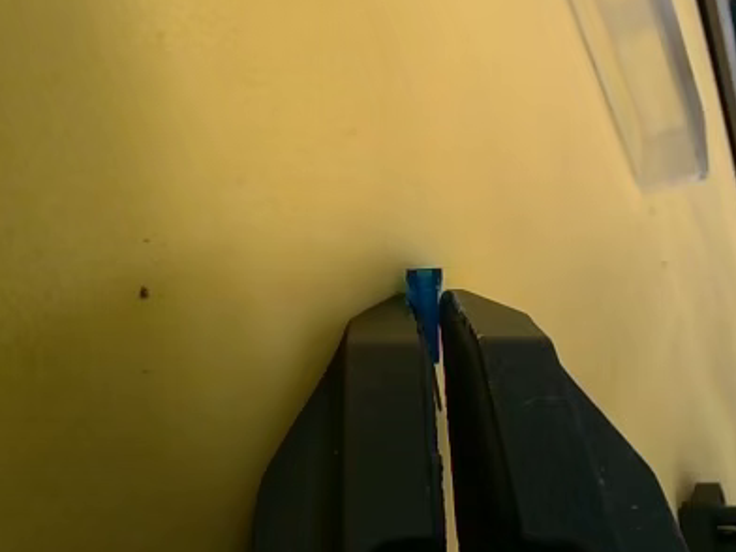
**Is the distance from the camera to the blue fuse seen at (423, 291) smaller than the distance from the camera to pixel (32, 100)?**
no

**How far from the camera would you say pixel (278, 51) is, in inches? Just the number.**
4

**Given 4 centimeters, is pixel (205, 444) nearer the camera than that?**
no

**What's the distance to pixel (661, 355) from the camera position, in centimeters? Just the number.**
24

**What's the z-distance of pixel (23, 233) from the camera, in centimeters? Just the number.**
6

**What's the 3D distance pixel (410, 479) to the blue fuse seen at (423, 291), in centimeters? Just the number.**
4

